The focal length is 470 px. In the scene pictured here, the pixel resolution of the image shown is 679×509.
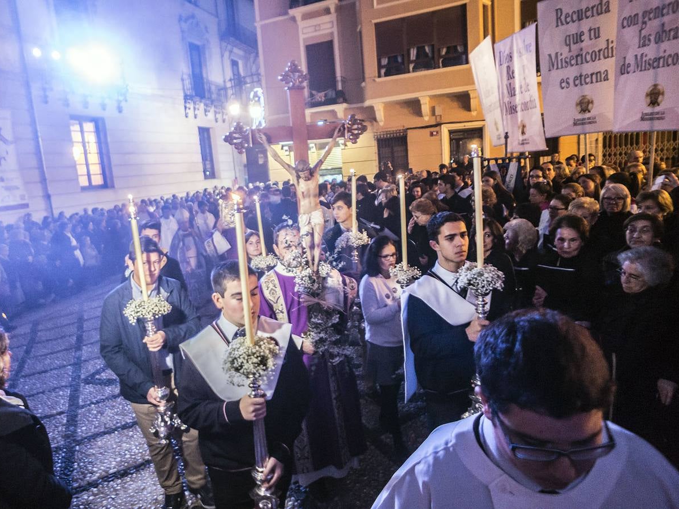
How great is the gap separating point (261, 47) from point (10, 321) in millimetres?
15070

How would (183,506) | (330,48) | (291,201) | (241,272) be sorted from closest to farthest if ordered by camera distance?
1. (241,272)
2. (183,506)
3. (291,201)
4. (330,48)

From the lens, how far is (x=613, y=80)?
4.94 metres

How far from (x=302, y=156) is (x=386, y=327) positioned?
8.36 feet

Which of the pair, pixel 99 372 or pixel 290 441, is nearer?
pixel 290 441

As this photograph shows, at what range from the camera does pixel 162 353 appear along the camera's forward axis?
335 centimetres

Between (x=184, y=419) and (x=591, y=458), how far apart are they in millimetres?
1875

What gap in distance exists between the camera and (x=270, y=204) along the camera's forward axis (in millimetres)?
9205

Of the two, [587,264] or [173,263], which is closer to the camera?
[587,264]

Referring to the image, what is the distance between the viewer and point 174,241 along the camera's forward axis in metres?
7.65

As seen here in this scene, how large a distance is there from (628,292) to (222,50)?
83.9 ft

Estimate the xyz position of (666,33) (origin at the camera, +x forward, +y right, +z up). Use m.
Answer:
(4.06, 2.79, 1.88)

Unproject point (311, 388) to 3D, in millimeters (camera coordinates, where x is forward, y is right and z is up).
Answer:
(3180, -189, -899)

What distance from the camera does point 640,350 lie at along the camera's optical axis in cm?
271

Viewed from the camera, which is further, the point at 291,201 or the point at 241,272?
the point at 291,201

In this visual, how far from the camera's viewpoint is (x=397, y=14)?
51.8 feet

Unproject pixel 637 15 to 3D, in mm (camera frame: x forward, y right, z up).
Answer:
(4262, 2669, 2138)

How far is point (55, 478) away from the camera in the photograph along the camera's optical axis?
7.14 ft

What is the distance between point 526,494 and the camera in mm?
1140

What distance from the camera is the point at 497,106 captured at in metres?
6.85

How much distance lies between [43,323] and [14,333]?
558 millimetres

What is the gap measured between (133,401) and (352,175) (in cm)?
236

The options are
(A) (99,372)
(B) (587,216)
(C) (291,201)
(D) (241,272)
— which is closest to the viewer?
(D) (241,272)
